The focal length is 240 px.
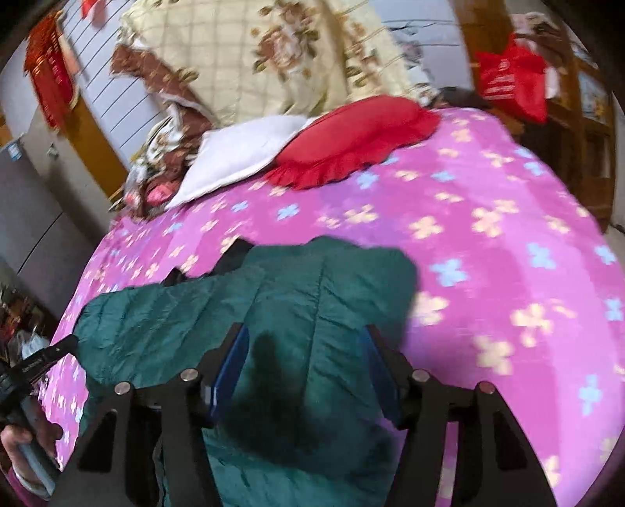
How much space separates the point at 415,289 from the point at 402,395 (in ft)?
0.546

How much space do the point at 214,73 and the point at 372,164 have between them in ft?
2.349

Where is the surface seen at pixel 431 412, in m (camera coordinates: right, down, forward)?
(0.040, 0.045, 0.056)

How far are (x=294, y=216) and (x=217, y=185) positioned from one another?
0.955 ft

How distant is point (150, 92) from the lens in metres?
0.583

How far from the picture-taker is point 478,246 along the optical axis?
211mm

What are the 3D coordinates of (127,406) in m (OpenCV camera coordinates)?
(-0.057, 0.046, 0.052)

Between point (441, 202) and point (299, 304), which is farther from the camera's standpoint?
point (441, 202)

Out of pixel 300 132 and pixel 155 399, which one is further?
pixel 300 132

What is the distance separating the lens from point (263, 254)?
28.2 centimetres

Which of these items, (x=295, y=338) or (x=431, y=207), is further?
(x=431, y=207)

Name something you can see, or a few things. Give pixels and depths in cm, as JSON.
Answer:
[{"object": "bedspread", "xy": [488, 234], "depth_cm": 21.3}]

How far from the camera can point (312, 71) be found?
60.1 centimetres

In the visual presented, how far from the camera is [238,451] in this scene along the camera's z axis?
0.351 feet

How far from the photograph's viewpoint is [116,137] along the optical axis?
2.818 feet

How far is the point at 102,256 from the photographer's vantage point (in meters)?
0.665

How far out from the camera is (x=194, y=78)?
59.0 cm

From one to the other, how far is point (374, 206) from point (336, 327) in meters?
0.219
